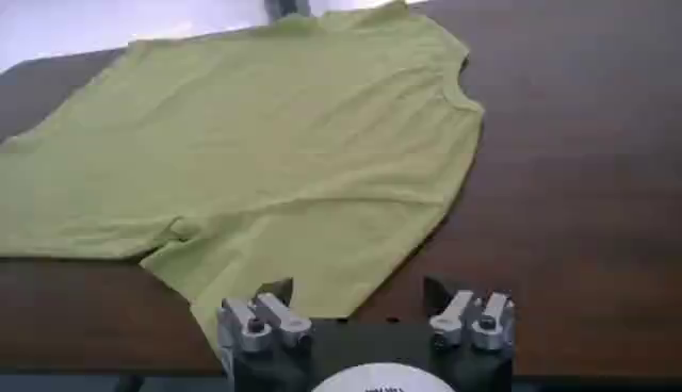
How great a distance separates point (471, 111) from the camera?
0.330 metres

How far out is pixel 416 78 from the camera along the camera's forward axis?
0.361m

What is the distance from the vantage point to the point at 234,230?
11.48 inches

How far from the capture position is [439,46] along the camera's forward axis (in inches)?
15.47

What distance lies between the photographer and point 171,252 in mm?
282

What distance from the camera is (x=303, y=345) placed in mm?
117

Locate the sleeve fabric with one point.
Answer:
(245, 277)
